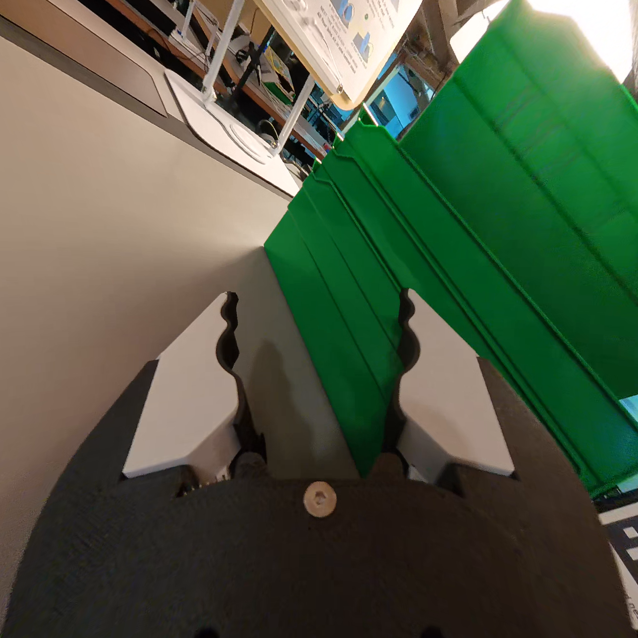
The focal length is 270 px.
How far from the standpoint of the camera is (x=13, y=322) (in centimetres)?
10.8

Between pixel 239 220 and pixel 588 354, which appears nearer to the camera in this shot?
pixel 588 354

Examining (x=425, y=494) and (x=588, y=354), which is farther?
(x=588, y=354)

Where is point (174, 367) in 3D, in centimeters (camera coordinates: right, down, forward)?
(-4.6, 1.5, 8.5)

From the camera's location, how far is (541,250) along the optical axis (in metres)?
0.185

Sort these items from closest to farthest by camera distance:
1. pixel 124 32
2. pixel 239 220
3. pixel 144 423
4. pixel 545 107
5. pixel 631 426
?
pixel 144 423, pixel 631 426, pixel 545 107, pixel 239 220, pixel 124 32

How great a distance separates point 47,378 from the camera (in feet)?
0.349

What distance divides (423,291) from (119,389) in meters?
0.173

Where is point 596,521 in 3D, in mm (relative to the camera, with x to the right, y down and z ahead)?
(52, 38, 51)

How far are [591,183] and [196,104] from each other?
0.460 m

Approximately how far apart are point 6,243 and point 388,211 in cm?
20.9

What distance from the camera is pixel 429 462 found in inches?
2.55

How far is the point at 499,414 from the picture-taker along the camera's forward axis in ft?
0.230

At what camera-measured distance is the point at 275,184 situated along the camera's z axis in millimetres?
433

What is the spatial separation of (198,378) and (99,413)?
67mm

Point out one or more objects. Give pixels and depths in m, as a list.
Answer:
- green bin (345, 275): 0.212 m
- beige table (120, 243): 0.166 m
- sign board (337, 46): 0.417 m

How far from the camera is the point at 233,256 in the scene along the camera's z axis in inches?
9.65

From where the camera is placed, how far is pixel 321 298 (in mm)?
228
